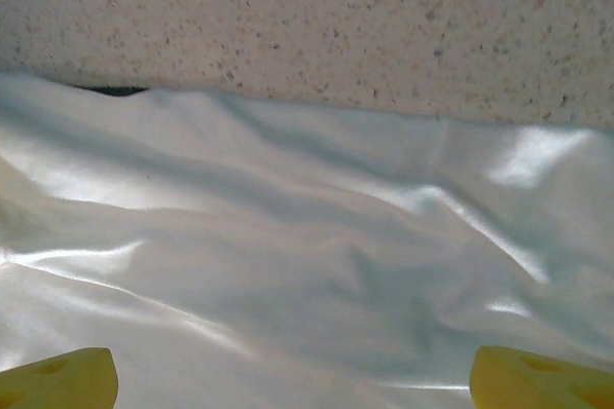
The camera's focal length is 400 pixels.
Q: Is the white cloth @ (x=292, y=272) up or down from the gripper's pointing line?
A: Down.
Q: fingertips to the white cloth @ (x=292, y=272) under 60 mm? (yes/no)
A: No.
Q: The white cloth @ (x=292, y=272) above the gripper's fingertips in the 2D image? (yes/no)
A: Yes.
